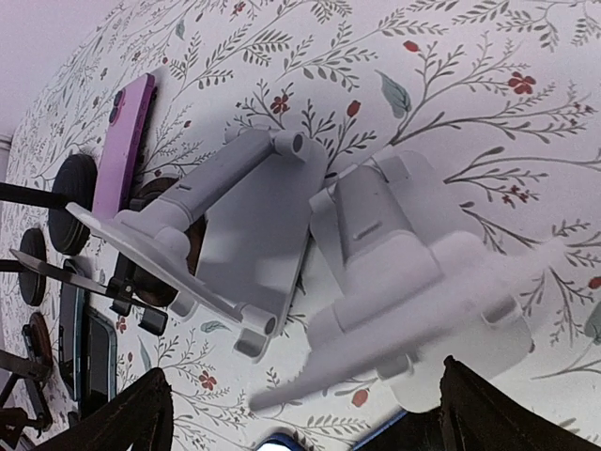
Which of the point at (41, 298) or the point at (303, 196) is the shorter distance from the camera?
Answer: Should be the point at (303, 196).
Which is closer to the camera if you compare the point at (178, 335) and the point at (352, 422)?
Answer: That would be the point at (352, 422).
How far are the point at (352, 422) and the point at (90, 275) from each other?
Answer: Around 0.267 m.
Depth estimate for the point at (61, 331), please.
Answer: It's 0.273 m away.
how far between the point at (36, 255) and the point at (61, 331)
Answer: Around 0.121 m.
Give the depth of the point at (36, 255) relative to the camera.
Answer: Estimated at 0.318 m.
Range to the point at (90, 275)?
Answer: Roughly 0.264 m from the viewpoint.
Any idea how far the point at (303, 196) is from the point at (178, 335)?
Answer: 0.131 m
